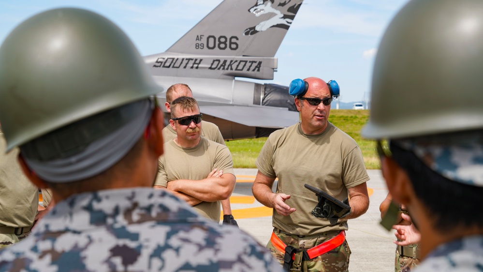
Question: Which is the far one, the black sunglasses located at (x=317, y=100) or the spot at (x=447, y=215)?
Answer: The black sunglasses located at (x=317, y=100)

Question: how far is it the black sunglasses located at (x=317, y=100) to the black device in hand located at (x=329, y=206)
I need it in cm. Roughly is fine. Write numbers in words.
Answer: Fifty-one centimetres

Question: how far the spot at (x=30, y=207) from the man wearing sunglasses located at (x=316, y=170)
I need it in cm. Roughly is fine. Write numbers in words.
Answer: One hundred twenty-seven centimetres

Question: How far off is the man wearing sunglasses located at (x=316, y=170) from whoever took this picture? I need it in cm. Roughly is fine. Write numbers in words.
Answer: Three hundred twenty-six centimetres

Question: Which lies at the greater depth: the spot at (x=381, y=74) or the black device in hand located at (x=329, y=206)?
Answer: The black device in hand located at (x=329, y=206)

